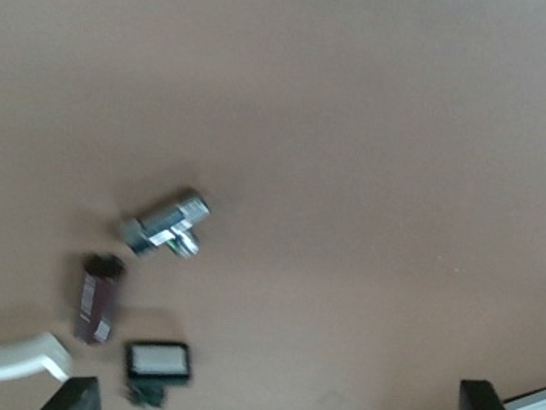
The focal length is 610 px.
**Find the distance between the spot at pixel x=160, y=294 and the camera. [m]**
around 0.472 m

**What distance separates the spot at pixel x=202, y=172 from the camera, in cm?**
around 42.4 cm

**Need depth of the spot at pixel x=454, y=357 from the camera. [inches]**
around 23.7 in

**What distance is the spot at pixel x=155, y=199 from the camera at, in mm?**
around 426 mm

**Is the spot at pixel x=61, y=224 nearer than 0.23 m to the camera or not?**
no

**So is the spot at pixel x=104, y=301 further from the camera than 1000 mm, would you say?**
no

